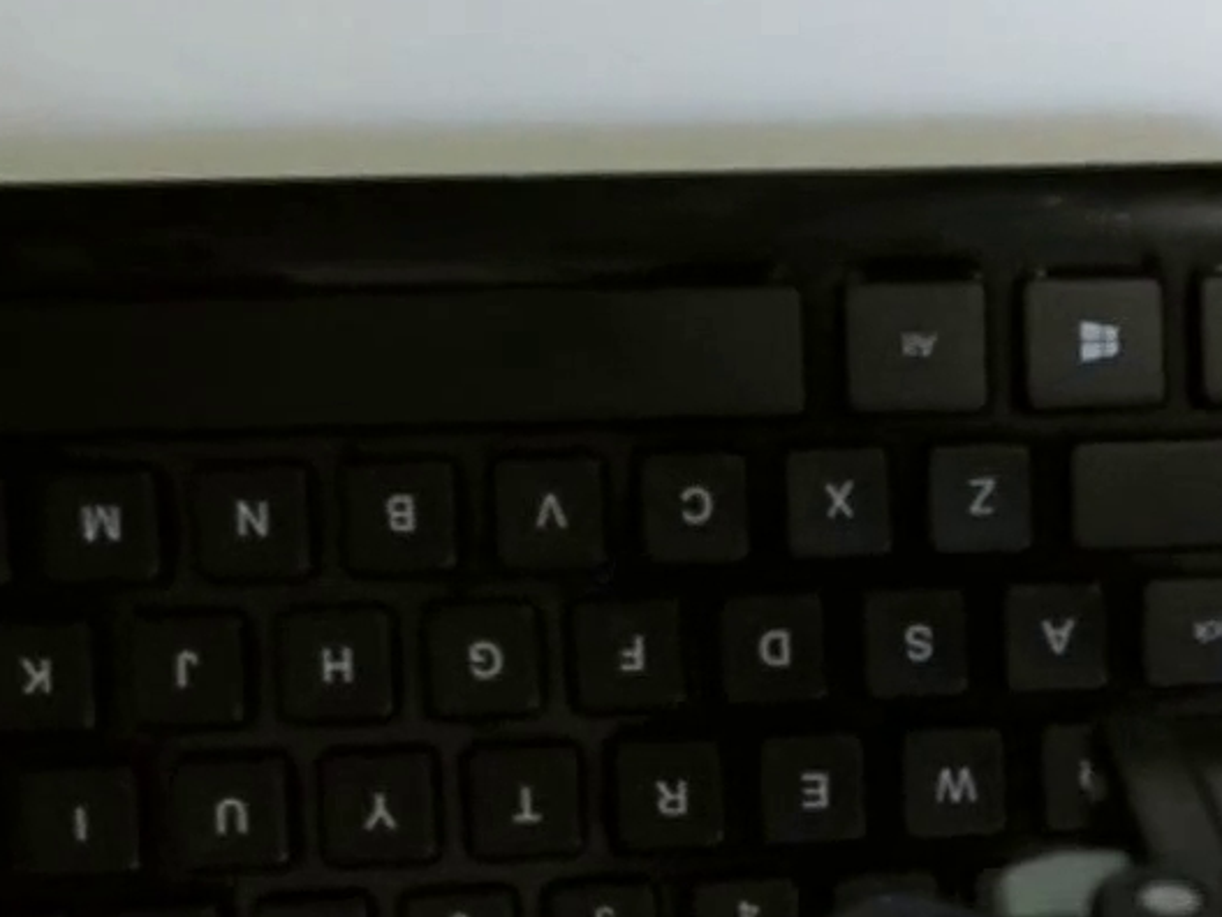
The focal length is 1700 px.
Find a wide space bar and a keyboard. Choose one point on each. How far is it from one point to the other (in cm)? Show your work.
Wide space bar: at (512, 353), depth ~ 22.0 cm
Keyboard: at (181, 642), depth ~ 21.9 cm
Gap in the image plane ~ 5.7 cm
Depth gap = 22.0 - 21.9 = 0.1 cm
Straight-line distance = sqrt(gap in the image plane**2 + depth gap**2) = sqrt(5.7**2 + 0.1**2) = 5.7 cm
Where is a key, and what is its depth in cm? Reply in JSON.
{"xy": [1220, 492], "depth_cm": 22.7}
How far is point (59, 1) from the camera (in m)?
0.23
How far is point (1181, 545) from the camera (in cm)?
22.6
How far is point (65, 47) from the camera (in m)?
0.23
